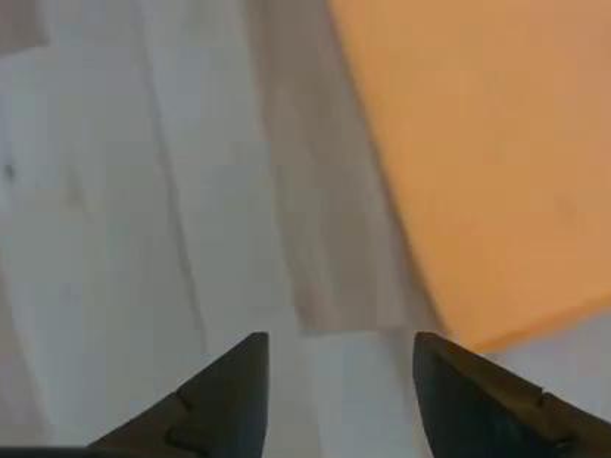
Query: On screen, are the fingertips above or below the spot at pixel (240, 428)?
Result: The fingertips appear above the spot at pixel (240, 428) in the picture.
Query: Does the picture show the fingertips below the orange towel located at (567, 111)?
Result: Yes.
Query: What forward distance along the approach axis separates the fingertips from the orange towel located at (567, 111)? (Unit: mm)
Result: Along the gripper's pointing direction, the orange towel located at (567, 111) lies ahead of the fingertips by 95 mm.
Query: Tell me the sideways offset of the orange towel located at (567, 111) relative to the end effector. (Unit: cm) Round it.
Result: Lining my fingers up with the orange towel located at (567, 111) takes a sideways move of 9 cm right.
